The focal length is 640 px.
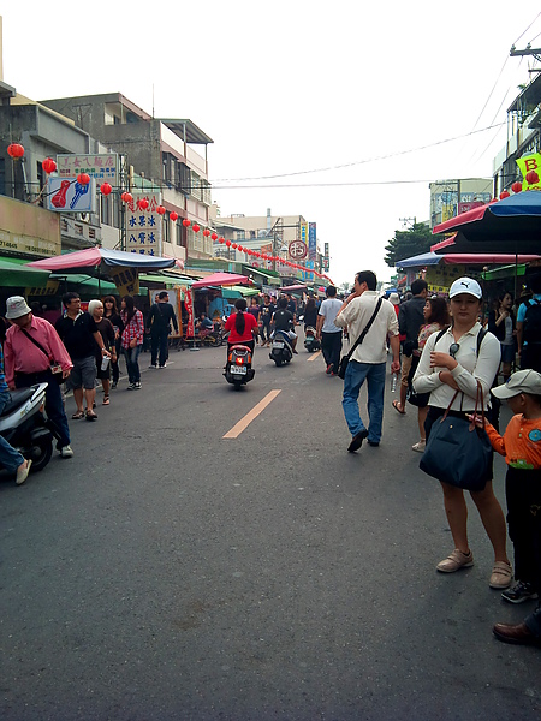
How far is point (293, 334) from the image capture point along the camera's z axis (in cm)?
1683

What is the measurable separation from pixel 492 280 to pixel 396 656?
616 inches

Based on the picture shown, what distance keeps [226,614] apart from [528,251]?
8773 millimetres

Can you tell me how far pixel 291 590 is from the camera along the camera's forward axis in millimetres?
3625

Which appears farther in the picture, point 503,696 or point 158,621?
point 158,621

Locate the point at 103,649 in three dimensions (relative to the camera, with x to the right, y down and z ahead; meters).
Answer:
(-0.80, 1.38, 3.04)

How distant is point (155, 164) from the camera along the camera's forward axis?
116 feet

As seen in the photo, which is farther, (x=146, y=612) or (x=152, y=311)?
(x=152, y=311)

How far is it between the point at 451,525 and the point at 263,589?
119cm

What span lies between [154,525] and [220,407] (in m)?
5.12

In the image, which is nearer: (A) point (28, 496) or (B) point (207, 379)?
(A) point (28, 496)

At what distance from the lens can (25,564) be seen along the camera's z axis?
407 centimetres

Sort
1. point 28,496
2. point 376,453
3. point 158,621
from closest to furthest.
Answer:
point 158,621
point 28,496
point 376,453

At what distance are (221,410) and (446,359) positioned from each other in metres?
6.27

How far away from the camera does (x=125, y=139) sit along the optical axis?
35375mm

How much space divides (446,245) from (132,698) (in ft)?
28.2

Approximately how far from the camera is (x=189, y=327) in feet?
74.6

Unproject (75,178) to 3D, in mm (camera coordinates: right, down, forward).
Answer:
(-5803, -5410, 18891)

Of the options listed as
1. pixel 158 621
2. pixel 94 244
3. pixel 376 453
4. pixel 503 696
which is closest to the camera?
pixel 503 696

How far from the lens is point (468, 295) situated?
12.1ft

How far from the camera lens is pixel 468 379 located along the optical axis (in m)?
3.55

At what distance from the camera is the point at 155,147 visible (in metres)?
35.1

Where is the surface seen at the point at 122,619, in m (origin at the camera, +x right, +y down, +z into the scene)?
(-0.78, 1.35, 3.32)
